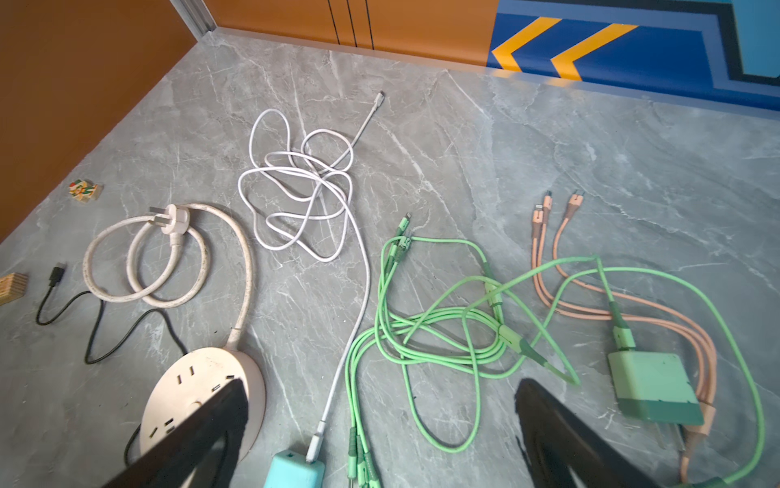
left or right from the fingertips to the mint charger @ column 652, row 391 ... right
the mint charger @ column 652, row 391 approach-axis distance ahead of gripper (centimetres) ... 7.1
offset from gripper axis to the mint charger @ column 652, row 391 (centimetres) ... 20.7 to the right; 10.3 down
